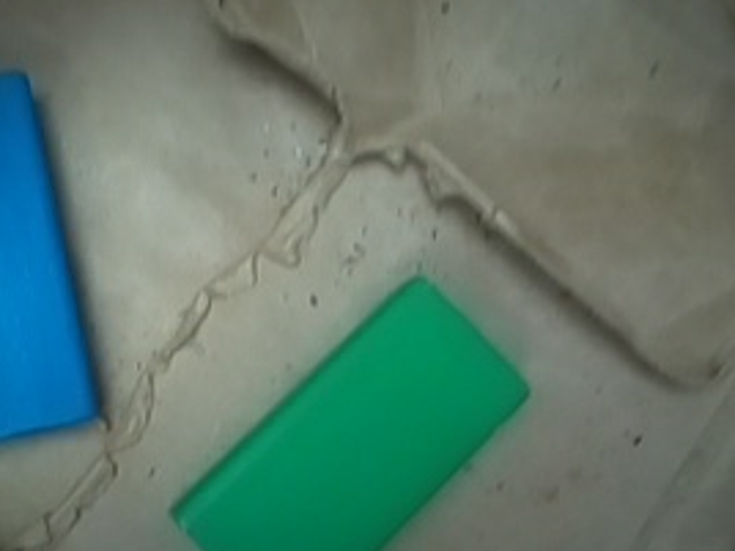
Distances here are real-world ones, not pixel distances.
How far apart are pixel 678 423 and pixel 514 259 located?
0.045m

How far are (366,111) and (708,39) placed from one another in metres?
0.071

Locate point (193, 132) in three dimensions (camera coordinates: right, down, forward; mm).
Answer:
(-32, -28, 173)

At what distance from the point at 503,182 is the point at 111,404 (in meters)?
0.083

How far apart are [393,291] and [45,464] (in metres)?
0.074

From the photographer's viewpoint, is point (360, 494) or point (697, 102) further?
point (697, 102)

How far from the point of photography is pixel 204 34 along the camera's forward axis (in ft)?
0.578

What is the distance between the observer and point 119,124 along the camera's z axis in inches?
6.70

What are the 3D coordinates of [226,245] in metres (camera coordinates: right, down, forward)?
(-0.026, -0.006, 0.172)

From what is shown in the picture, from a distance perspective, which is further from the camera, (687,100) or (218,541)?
(687,100)

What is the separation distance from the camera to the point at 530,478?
180mm

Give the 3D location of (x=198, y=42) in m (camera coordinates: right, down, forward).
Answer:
(-0.032, -0.045, 0.176)

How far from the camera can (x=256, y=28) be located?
0.528 feet

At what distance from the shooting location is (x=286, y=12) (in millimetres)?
167

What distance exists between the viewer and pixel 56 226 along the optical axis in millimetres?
149

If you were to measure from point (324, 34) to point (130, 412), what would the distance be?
0.255 ft

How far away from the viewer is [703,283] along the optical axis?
181 millimetres

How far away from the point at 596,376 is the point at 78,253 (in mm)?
102

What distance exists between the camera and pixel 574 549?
179mm

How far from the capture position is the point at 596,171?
18.3cm
